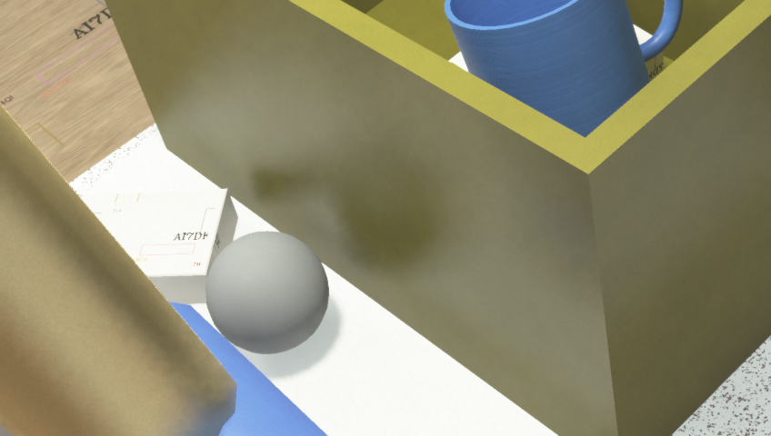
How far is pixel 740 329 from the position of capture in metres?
0.713

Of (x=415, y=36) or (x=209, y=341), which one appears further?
(x=415, y=36)

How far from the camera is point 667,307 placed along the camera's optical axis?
64.4 centimetres

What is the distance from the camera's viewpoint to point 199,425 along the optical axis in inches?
22.66

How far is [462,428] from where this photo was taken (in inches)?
29.17

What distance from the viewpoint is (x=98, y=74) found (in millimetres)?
2044

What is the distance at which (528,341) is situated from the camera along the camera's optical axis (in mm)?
681

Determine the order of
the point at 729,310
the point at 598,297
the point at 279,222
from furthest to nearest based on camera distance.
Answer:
the point at 279,222 > the point at 729,310 > the point at 598,297

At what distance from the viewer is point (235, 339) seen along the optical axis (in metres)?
0.765

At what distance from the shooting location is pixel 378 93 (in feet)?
2.085

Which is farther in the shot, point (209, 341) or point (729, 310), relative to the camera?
point (729, 310)

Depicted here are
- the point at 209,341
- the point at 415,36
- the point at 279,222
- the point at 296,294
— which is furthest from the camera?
the point at 415,36

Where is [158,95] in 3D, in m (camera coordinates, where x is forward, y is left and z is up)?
(0.868, 0.136, 0.073)

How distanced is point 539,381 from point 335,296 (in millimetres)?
158

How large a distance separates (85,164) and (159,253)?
113.3 centimetres

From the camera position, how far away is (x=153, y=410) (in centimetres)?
55.0

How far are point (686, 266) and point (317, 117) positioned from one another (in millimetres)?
192

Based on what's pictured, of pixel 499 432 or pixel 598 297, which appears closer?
pixel 598 297

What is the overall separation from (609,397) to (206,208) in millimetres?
293

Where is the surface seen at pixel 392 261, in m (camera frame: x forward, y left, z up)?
(0.749, -0.004, -0.022)

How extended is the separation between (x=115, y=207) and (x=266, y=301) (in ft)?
0.506

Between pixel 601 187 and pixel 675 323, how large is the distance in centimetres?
12.9

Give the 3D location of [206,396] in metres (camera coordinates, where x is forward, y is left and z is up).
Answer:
(0.580, 0.072, -0.072)
